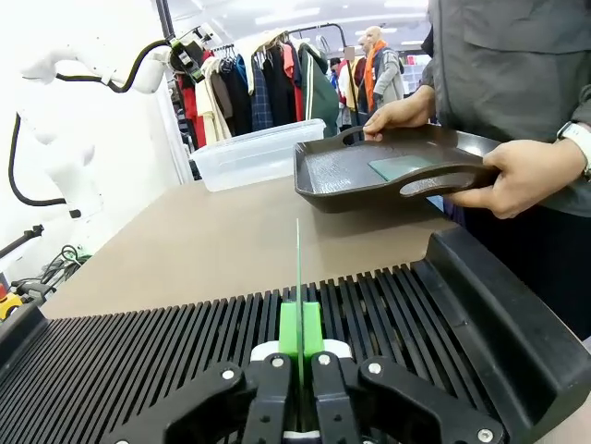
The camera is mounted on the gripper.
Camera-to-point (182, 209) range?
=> Seen from the camera, point (182, 209) lies at a depth of 69.8 centimeters.
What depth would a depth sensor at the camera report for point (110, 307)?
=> From the viewpoint of this photo, point (110, 307) is 34.3 centimeters away.
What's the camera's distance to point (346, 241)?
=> Measured from the camera, point (346, 241) is 38.1 centimeters away.
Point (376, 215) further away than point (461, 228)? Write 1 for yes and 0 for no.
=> 1
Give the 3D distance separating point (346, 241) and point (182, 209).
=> A straight line from point (346, 241) to point (182, 209) would be 44.4 centimeters long.
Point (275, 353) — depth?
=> Point (275, 353) is at a depth of 12.2 centimeters.
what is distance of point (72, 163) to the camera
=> From the lens, point (72, 163) is about 77.7 centimeters away.
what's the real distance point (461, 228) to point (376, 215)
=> Measured in 3D, the distance from point (461, 228) to point (376, 215) is 18.7 centimeters.
